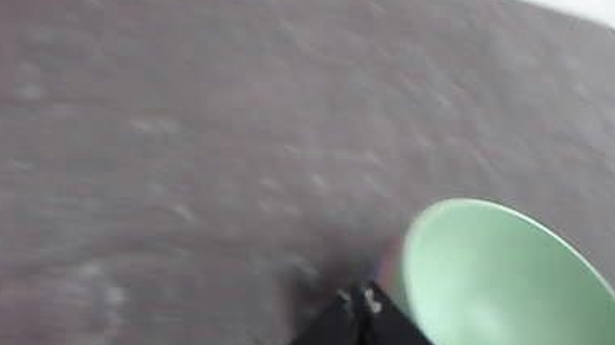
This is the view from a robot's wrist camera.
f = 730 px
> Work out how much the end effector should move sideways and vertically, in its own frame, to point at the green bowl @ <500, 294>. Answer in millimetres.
right: 82 millimetres, down: 152 millimetres
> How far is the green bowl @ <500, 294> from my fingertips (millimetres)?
310 millimetres
